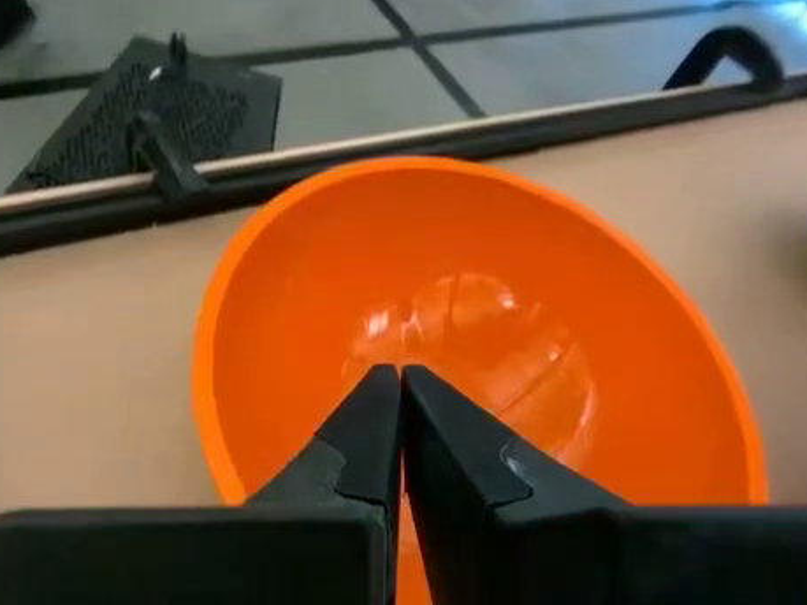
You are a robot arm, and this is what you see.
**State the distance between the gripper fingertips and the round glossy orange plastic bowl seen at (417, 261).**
Around 7.4 in to the round glossy orange plastic bowl.

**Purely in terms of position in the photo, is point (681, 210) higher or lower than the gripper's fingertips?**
In the photo, point (681, 210) appears higher than the gripper's fingertips.

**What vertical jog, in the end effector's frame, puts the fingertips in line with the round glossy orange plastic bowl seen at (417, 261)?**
The TCP, moving up or down in the gripper's frame to center on the round glossy orange plastic bowl seen at (417, 261), needs to go 1.1 in down.

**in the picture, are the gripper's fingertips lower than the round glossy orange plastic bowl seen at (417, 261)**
Yes.

